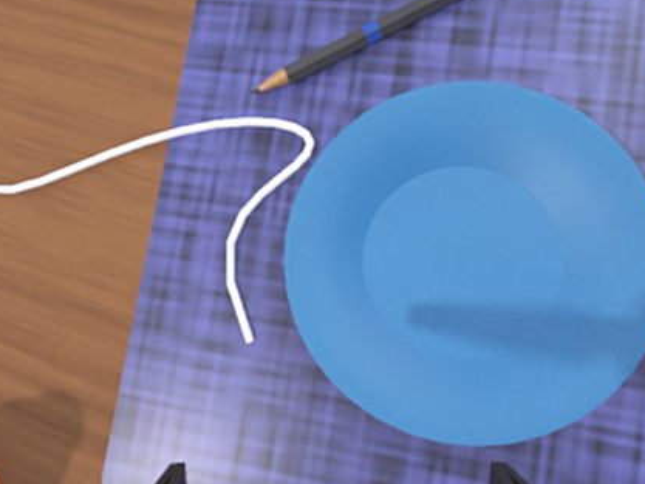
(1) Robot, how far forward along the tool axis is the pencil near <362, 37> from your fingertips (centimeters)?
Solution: approximately 16.2 cm
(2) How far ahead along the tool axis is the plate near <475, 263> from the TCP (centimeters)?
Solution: approximately 12.2 cm
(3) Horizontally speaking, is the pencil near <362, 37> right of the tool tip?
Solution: yep
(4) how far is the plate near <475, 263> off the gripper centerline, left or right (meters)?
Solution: right by 0.067 m
